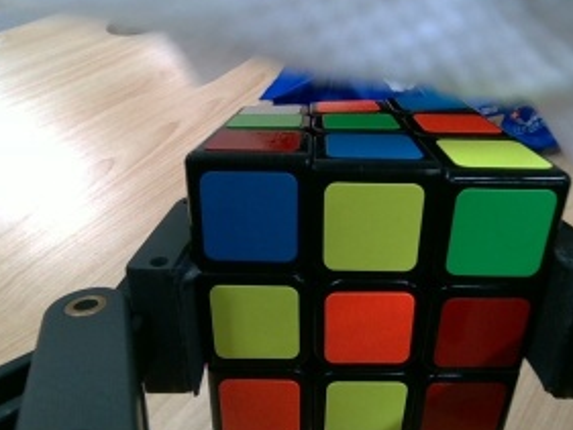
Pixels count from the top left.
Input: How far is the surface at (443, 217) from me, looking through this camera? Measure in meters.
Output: It's roughly 0.07 meters from the lens.
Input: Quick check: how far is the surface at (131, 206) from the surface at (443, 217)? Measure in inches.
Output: roughly 8 inches
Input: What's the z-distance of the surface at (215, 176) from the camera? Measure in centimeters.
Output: It's 7 centimeters away.
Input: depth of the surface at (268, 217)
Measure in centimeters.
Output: It's roughly 7 centimeters from the lens.
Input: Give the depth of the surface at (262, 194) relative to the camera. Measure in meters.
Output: It's about 0.07 meters away.
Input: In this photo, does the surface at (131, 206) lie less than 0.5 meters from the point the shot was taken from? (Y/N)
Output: Y.
